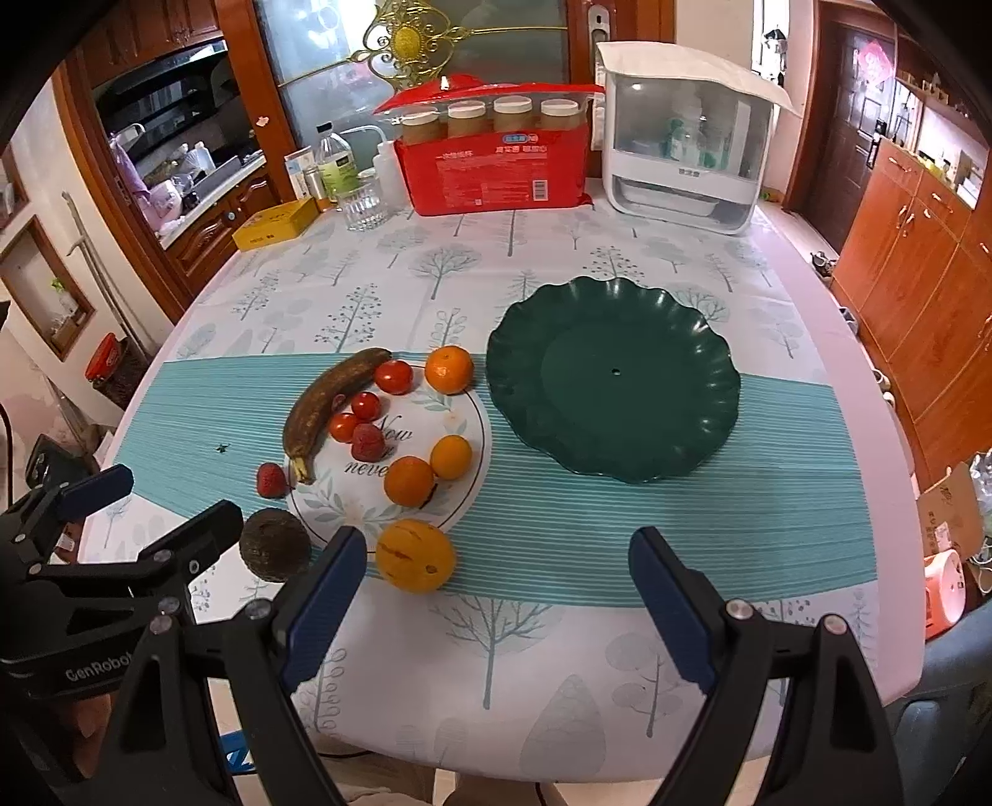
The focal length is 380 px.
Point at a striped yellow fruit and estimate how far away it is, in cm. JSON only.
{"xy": [415, 556], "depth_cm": 22.6}
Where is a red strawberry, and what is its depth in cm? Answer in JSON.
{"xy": [271, 479], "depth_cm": 29.5}
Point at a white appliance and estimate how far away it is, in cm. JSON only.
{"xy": [681, 148], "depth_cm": 39.2}
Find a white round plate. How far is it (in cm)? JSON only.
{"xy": [459, 497], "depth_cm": 29.9}
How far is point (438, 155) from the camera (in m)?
0.447
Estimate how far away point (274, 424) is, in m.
0.358
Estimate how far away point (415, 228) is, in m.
0.542
